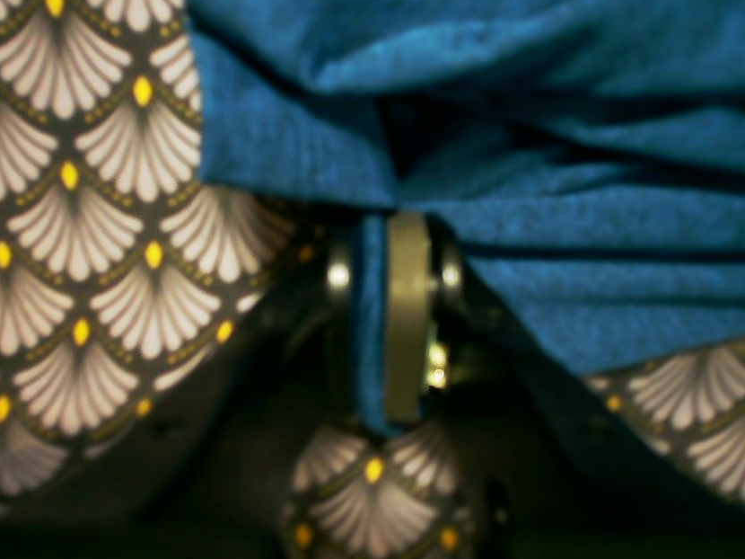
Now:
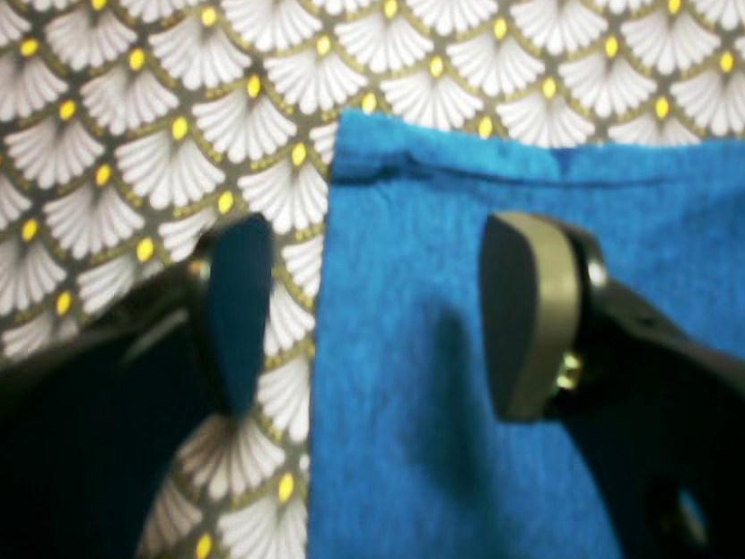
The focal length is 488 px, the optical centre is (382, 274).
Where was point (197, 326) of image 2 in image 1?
moved
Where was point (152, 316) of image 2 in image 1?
on the gripper
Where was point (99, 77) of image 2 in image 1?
out of view
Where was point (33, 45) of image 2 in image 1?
out of view
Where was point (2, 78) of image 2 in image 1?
out of view
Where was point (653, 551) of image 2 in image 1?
on the gripper
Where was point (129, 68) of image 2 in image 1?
out of view
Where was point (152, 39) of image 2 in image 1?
out of view
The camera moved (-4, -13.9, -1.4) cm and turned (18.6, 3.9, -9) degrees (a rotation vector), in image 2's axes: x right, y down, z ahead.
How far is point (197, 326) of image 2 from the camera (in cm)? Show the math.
Same point in image 1: it moved, so can't triangulate
Estimated depth ≈ 8.5 cm
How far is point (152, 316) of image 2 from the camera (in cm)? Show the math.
Same point in image 1: it moves with the camera, so can't triangulate
Estimated depth ≈ 7.9 cm
